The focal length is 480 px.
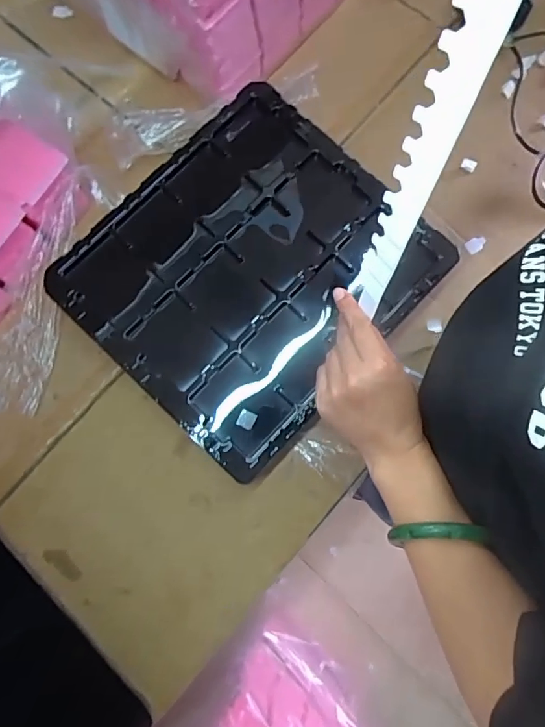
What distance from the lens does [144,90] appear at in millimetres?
661

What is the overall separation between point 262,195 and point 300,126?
9.9 cm

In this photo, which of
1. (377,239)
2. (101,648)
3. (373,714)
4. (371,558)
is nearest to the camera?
(377,239)

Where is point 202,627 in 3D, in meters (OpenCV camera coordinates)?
(-0.079, 0.297, 0.543)

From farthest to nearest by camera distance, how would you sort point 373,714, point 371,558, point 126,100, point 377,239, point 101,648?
1. point 371,558
2. point 373,714
3. point 126,100
4. point 101,648
5. point 377,239

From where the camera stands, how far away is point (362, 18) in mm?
675

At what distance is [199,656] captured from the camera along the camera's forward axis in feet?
1.753

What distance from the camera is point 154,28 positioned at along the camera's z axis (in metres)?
0.583

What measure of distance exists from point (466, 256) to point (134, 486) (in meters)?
0.517

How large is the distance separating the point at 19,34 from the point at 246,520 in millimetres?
734

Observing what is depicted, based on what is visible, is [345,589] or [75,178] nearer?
[75,178]

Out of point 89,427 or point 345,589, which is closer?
point 89,427

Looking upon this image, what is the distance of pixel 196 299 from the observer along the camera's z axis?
586 mm

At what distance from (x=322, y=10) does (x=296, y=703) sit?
3.734 ft

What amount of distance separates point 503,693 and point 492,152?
1.998 feet

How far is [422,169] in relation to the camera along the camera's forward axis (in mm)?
307

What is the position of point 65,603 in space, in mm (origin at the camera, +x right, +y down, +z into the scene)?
(-238, 276, 553)

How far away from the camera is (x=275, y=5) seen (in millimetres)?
596

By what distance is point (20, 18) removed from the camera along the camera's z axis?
0.676 metres

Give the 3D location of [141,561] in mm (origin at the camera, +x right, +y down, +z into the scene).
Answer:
(-154, 233, 566)

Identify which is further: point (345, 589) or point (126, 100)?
point (345, 589)

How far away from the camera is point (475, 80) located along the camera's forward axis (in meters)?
0.256

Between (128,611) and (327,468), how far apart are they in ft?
0.920
